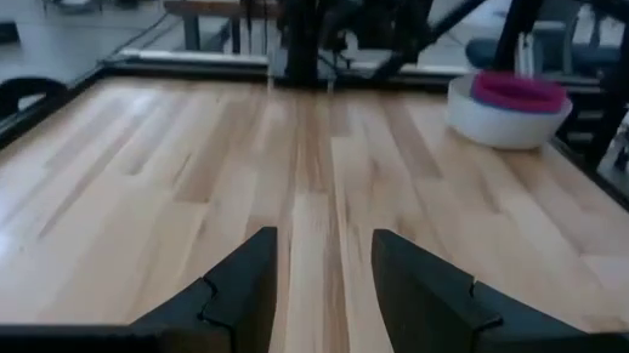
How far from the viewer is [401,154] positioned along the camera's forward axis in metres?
0.511

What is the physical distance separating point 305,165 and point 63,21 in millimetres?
4620

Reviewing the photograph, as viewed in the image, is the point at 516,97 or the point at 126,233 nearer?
the point at 126,233

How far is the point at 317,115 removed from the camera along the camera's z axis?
60.5 centimetres

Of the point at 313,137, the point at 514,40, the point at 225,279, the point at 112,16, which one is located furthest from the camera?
the point at 112,16

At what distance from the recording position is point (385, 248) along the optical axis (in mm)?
93

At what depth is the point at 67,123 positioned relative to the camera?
0.533 meters

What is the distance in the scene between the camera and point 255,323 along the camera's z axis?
0.238ft

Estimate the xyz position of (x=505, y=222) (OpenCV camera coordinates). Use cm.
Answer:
(19.0, 4.6, 40.2)

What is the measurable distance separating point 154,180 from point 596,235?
454 millimetres

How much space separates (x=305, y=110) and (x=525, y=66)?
16.21 inches

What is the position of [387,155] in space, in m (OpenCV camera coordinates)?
(0.092, -0.026, 0.506)

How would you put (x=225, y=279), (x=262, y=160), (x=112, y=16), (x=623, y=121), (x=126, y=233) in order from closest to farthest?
(x=225, y=279) → (x=126, y=233) → (x=262, y=160) → (x=623, y=121) → (x=112, y=16)

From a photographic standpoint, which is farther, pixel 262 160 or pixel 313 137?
pixel 313 137

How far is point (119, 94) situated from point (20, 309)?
1.486ft

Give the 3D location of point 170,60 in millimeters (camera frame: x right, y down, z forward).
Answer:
(-287, -232, 771)

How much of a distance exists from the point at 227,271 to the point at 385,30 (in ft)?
1.739

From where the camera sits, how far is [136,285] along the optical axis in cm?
29.8

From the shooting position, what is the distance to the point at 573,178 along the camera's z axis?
1.591 ft

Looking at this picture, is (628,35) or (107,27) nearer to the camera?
(628,35)

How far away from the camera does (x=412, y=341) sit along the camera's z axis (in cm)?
8.1

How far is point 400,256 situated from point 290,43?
2.134 ft

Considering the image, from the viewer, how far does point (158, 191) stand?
0.410m
